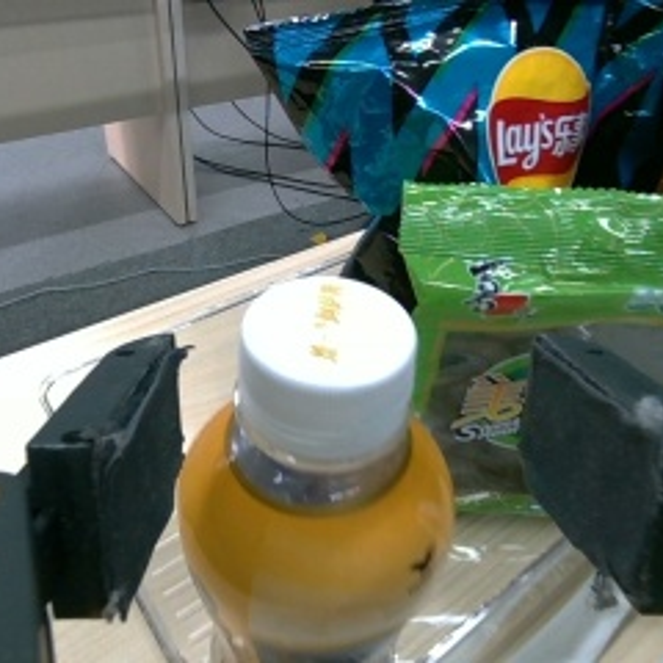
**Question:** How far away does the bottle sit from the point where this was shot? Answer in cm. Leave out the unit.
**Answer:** 10

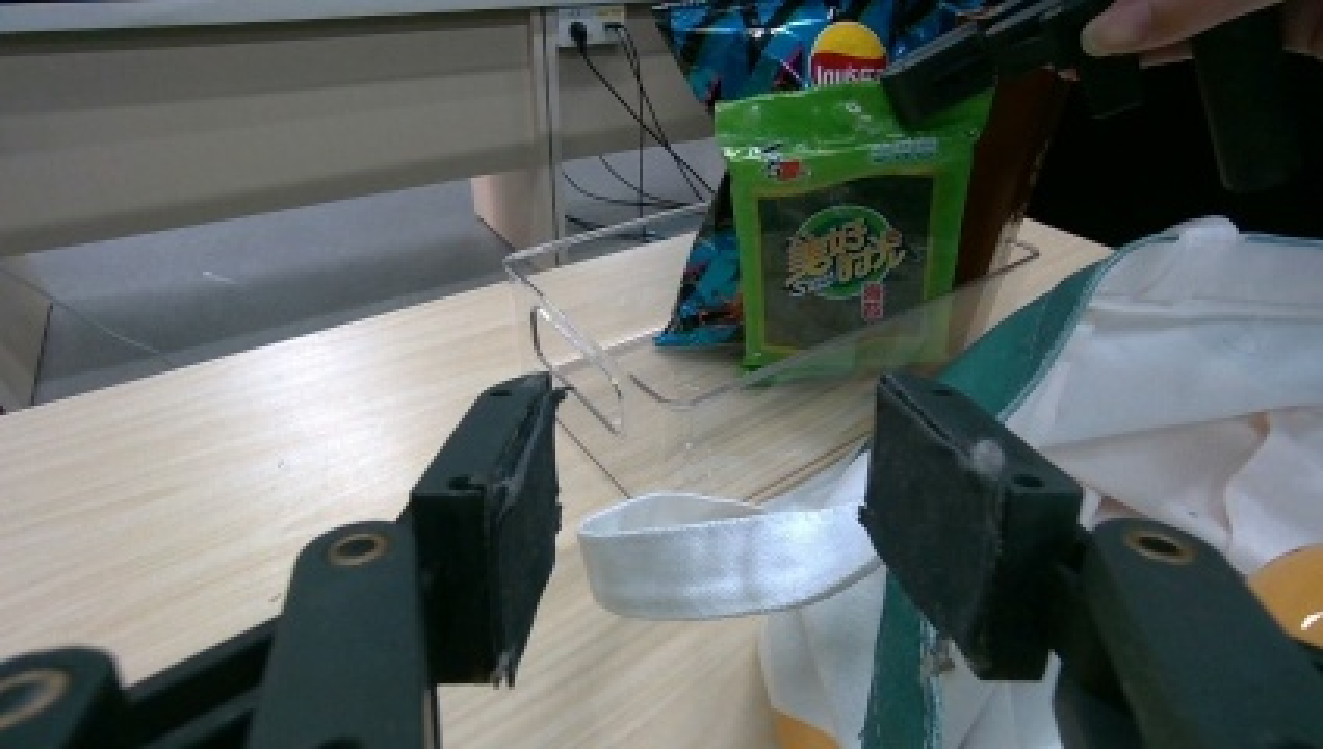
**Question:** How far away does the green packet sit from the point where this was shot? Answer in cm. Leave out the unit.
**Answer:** 31

